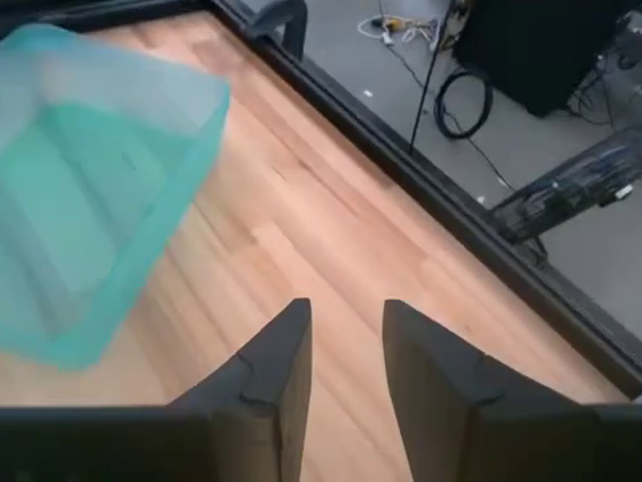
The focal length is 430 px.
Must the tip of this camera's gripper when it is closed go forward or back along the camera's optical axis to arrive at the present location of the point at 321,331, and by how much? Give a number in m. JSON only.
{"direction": "forward", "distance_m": 0.212}

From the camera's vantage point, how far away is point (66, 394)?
26.2 centimetres

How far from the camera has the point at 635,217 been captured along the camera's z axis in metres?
1.89

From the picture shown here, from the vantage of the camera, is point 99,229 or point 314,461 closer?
point 314,461

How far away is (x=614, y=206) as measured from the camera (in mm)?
1897

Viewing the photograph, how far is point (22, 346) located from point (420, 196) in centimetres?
34.0

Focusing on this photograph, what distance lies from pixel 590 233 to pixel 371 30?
1499 millimetres

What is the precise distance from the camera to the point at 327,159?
432mm

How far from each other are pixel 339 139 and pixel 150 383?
0.970 feet

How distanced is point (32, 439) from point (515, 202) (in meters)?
1.57

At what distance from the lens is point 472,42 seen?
86.39 inches

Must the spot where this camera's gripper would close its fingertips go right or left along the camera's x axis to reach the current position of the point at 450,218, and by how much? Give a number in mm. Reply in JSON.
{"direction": "right", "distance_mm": 111}

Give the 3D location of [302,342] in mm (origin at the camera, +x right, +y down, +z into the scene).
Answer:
(-3, 18, 79)

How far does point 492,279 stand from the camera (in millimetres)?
384

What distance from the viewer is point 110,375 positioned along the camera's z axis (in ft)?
0.90

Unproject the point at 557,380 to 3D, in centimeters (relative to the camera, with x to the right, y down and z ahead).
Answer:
(18.3, 10.8, 33.7)

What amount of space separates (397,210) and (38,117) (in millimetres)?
344

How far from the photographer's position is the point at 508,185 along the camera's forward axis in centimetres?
180.3

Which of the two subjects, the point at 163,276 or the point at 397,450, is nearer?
the point at 397,450

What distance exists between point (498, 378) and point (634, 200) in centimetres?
234.6

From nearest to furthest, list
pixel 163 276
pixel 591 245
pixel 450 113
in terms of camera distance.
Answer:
pixel 163 276 → pixel 591 245 → pixel 450 113

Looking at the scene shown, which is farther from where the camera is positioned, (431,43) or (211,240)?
(431,43)

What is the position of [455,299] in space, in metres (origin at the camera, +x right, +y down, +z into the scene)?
(0.112, 0.049, 0.363)

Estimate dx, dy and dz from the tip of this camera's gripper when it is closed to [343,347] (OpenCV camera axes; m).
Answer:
(0.008, 0.059, 0.208)

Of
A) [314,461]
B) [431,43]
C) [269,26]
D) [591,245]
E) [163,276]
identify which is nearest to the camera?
[314,461]

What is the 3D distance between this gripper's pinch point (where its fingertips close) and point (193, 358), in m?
0.21

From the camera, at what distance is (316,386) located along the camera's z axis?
0.30 m
